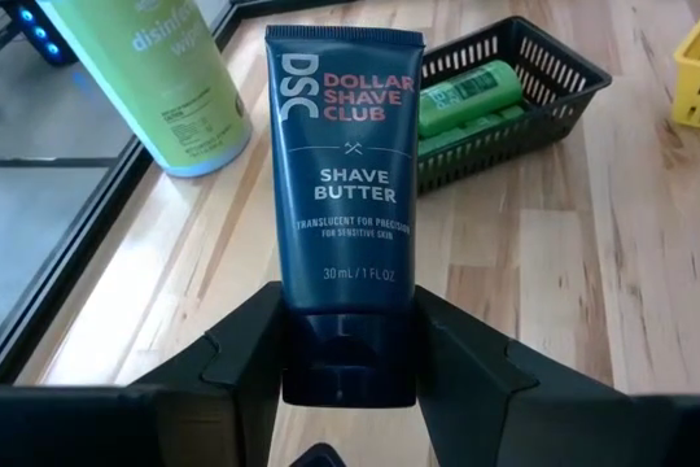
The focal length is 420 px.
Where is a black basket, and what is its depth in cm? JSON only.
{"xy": [560, 79], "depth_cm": 30.7}
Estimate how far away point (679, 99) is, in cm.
28.3
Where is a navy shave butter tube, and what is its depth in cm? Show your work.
Pixel: (345, 70)
Edge pixels: (344, 27), (344, 406)
Span in the image = 406 - 27 = 379 px
True span ≈ 9.4 cm
Depth = focal length × true span / span in the image = 420 × 9.4 / 379 = 10.4 cm
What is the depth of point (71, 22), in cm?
30.1
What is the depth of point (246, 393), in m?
0.064
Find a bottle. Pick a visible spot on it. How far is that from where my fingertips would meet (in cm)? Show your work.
Where the fingertips would meet: at (344, 311), depth ≈ 11.0 cm
Bottle: at (140, 40), depth ≈ 31.4 cm
Forward = object depth - fingertip depth = 31.4 - 11.0 = 20.4 cm
Right of the fingertips ≈ -13.4 cm
Down from the fingertips ≈ -16.7 cm
Straight-line distance = √(forward² + right² + down²) = √(20.4² + (-13.4)² + (-16.7)²) = 29.6 cm
